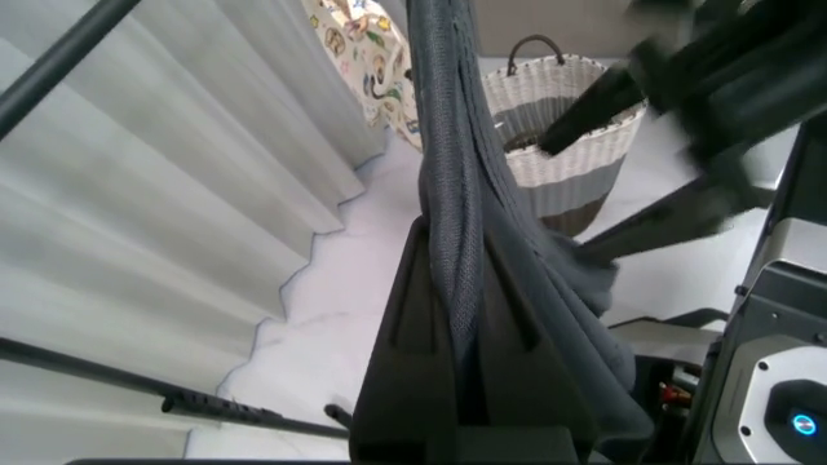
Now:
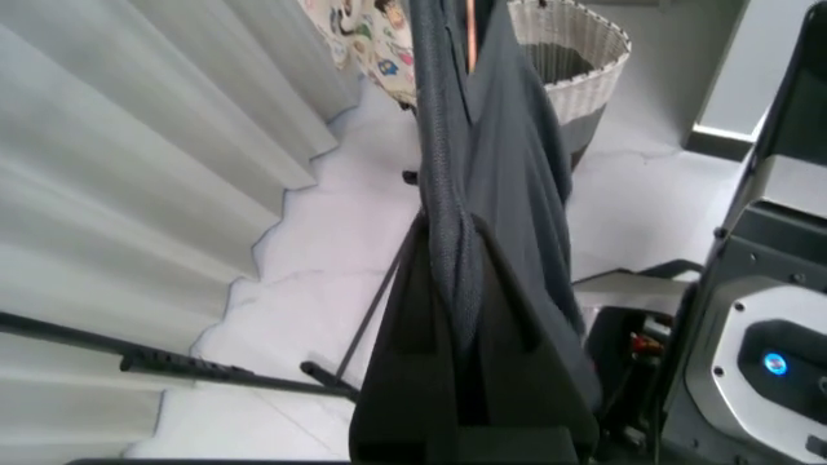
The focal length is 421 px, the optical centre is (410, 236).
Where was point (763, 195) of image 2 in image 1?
[780, 256]
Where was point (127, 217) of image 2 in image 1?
[166, 260]
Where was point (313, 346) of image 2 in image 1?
[336, 389]
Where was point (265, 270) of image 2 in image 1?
[292, 311]
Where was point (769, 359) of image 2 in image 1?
[797, 420]
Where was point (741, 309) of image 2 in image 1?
[765, 368]
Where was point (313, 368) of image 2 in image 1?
[337, 412]
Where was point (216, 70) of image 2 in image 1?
[254, 123]
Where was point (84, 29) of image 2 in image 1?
[142, 91]
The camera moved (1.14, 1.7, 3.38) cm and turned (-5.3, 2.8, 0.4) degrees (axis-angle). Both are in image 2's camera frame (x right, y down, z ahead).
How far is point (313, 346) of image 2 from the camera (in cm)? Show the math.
Same point in image 1: (336, 389)
Lens distortion: small
Without the rotation = (336, 389) rotated by (5.3, -2.8, -0.4) degrees = (318, 348)
Shift in x = 318 − 313 = 5 px, too small to triangulate
Estimated depth ≈ 132.1 cm
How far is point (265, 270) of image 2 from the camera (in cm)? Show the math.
Same point in image 1: (292, 311)
Lens distortion: small
Without the rotation = (292, 311) rotated by (5.3, -2.8, -0.4) degrees = (271, 273)
Shift in x = 271 − 265 = 6 px, too small to triangulate
Estimated depth ≈ 150.1 cm
